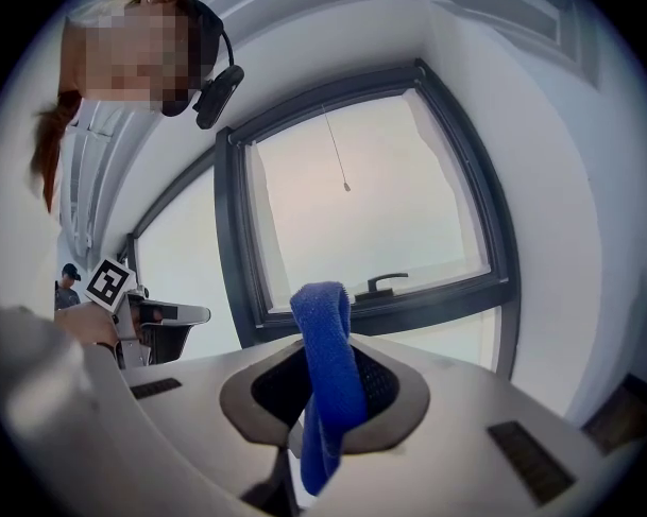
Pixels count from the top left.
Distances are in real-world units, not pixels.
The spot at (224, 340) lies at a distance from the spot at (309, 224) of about 726 mm.
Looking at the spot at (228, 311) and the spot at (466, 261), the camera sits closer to the spot at (466, 261).
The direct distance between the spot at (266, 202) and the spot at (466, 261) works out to 757 mm.
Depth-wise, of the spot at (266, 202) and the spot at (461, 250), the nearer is the spot at (461, 250).
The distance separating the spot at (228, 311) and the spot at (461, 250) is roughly 962 mm.
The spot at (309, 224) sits 558 mm from the camera.
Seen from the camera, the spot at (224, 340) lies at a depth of 699 mm.
